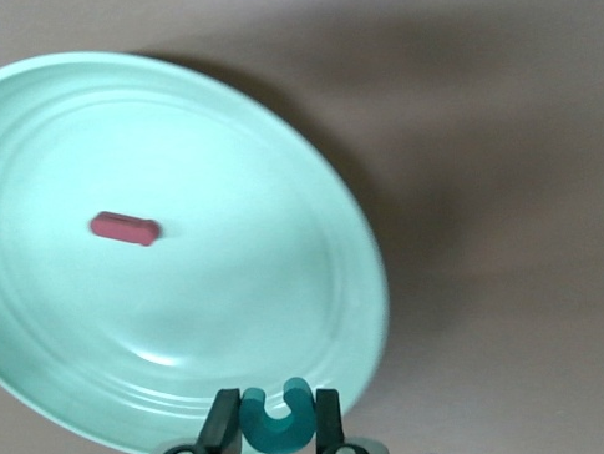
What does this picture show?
A gripper holding a teal curved piece near the edge of a mint-green plate, which has a small dark red piece on it and rests on a grayish-brown surface.
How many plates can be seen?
One plate
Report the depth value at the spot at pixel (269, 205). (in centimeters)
19 cm
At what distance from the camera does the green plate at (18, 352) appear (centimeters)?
23 cm
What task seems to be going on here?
The gripper seems to be moving a teal curved piece to or from the plate.
